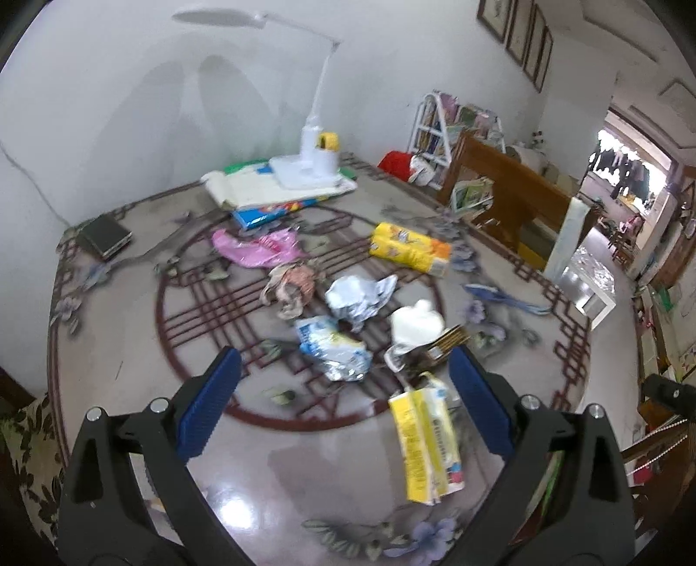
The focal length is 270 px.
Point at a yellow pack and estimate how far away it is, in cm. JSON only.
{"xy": [409, 248], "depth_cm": 42.4}
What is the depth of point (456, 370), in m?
0.11
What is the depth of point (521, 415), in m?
0.06
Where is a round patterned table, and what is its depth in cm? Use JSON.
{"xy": [131, 370], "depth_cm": 22.6}
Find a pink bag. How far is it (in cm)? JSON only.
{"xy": [257, 248], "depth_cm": 38.0}
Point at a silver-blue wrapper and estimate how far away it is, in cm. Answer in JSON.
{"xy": [335, 348], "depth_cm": 27.3}
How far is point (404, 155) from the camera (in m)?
1.02
